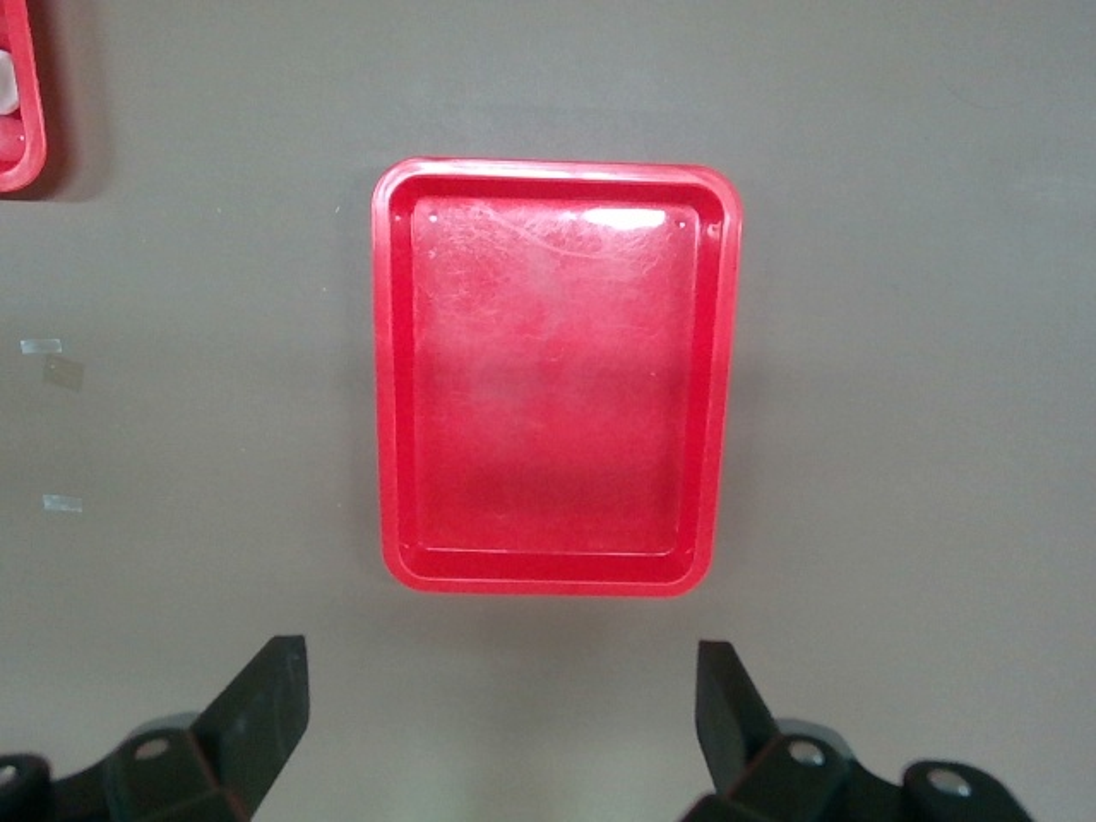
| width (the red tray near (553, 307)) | 263 mm |
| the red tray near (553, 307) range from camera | 512 mm |
